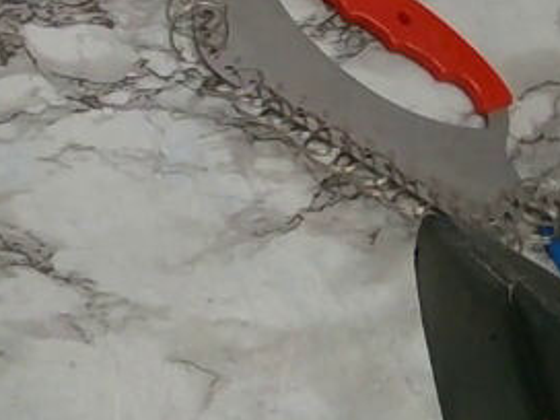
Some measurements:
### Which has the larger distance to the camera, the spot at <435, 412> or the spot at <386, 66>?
The spot at <386, 66> is further away.

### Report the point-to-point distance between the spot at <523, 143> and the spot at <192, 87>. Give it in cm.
They're about 15.2 cm apart.

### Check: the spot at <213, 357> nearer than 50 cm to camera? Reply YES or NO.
YES.

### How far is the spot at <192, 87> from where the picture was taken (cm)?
Roughly 31.5 cm from the viewpoint.

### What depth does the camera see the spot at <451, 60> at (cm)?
37.7 cm, roughly.

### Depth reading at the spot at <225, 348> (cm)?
Close to 28.5 cm.

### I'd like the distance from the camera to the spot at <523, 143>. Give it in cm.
Close to 38.5 cm.

